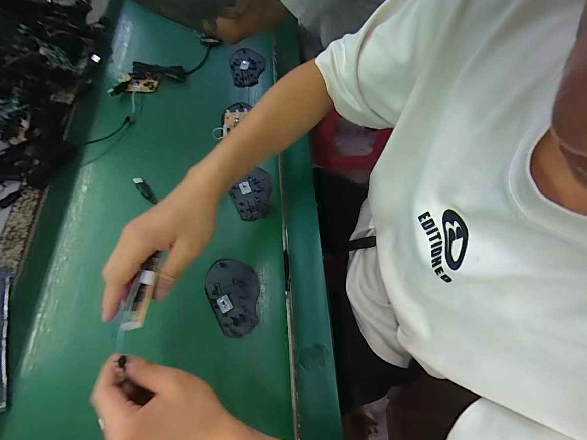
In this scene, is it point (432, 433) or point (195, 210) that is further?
point (432, 433)

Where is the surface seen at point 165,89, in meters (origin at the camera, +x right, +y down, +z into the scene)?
(-0.288, -0.295, 0.637)

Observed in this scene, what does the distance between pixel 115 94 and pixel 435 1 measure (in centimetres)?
62.1

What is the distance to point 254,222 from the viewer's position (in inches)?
18.09

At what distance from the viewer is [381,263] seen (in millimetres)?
498

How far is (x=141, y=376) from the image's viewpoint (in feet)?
0.858

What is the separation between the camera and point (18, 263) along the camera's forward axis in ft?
1.479

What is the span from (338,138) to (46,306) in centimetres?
132.2

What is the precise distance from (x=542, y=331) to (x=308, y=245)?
0.290m

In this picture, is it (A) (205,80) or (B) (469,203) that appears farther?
(A) (205,80)

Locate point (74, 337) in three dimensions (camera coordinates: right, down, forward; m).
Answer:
(-0.318, 0.170, 0.411)

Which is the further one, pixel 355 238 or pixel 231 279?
pixel 355 238

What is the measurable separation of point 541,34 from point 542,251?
0.147m

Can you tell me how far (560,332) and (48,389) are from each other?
56.5cm

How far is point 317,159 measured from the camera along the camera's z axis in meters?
1.130

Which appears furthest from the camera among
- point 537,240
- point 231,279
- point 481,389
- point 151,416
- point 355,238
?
point 355,238

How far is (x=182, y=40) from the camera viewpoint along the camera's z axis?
69.7cm

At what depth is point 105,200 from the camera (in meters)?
0.494

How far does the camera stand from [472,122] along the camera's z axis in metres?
0.235

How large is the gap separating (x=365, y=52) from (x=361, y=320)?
440mm

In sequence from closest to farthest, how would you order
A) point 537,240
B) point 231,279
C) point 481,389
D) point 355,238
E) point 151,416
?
point 537,240, point 151,416, point 481,389, point 231,279, point 355,238

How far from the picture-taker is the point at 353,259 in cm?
56.4

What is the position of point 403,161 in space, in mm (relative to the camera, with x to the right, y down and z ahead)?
(131, -70, 337)
